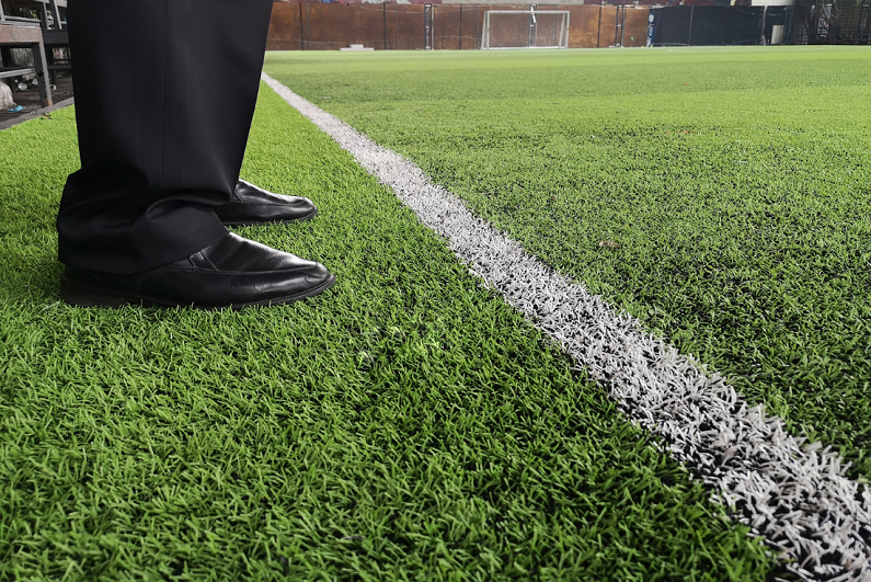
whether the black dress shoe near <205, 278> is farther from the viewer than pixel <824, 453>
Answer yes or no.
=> Yes
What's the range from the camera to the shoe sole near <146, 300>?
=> 31.7 inches
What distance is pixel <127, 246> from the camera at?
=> 30.7 inches
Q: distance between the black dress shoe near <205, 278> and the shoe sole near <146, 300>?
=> 2.8 inches
